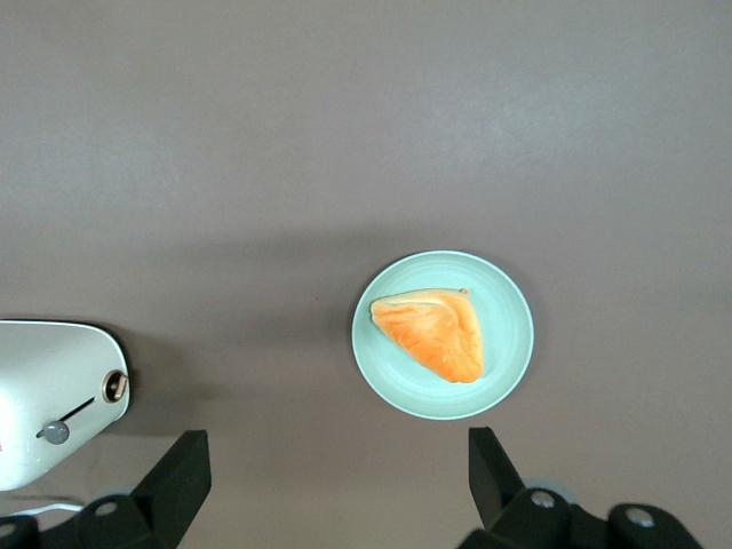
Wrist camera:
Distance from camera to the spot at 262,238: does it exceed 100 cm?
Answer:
No
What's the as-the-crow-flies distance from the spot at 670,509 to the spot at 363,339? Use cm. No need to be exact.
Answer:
43 cm
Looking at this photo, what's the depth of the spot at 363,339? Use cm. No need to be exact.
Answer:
51 cm
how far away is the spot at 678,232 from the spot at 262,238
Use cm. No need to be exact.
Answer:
45 cm
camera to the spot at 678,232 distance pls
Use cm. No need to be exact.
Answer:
46 cm
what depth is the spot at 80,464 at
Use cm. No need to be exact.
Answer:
61 cm
